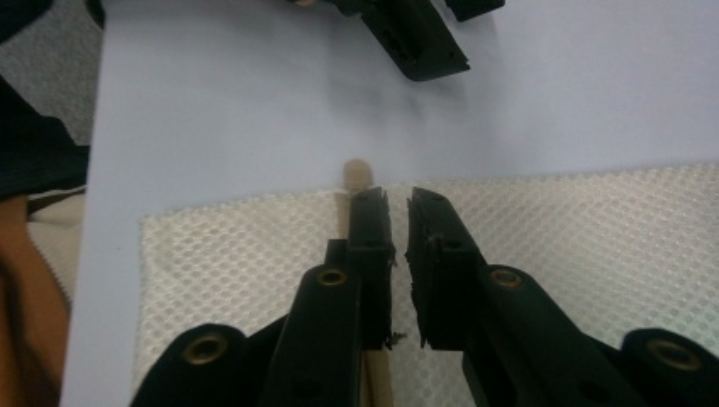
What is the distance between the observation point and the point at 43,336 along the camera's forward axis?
0.624 feet

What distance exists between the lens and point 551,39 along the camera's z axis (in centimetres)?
18.7

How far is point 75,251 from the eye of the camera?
0.204 m

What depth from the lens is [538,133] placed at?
170 mm

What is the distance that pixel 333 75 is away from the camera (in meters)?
0.172

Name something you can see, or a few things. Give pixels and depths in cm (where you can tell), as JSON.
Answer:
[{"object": "white mesh bag", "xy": [594, 255]}, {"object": "pale table sheet", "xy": [212, 109], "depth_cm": 16.3}]

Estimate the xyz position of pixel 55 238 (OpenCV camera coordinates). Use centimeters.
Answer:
(-17.2, 2.0, 20.7)

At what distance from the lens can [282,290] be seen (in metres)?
0.139

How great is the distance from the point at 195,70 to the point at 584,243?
0.185 m

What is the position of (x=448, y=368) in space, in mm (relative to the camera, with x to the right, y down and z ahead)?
(33, 61, 135)

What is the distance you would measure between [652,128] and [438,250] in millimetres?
168

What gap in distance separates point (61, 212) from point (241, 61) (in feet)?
0.491

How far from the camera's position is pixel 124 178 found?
0.151 m

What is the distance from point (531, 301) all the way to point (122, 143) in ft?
0.544

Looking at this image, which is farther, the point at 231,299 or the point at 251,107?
the point at 251,107

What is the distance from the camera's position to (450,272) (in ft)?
0.233

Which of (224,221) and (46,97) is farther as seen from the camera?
(46,97)
